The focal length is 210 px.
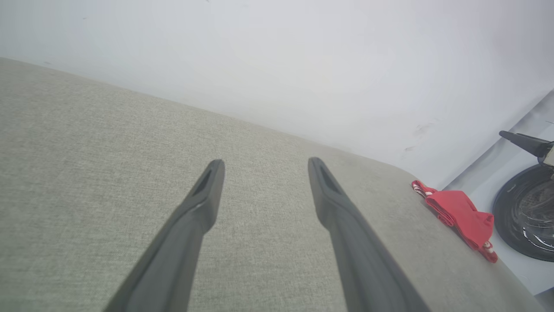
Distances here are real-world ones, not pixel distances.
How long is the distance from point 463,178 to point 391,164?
61.9 cm

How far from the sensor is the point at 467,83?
2.437ft

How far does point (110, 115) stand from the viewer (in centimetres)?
25.2

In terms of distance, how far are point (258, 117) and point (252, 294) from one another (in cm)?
48.0

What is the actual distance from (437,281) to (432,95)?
0.672 metres

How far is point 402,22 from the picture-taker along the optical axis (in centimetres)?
54.9

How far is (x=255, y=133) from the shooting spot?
15.23 inches

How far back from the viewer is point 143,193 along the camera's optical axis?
0.608 ft

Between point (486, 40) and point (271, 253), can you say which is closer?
point (271, 253)

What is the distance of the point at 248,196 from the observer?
0.788 feet

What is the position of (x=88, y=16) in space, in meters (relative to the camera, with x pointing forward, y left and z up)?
(0.384, 0.362, 0.252)

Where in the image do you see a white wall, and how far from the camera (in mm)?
(302,64), 545 mm

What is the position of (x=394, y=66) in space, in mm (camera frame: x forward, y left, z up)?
(620, -347, 242)

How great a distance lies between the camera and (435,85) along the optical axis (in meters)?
0.704

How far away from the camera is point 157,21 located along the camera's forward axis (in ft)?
1.367

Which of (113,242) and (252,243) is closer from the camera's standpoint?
(113,242)

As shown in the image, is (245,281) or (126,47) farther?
(126,47)

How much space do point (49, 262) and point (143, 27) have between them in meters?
0.452
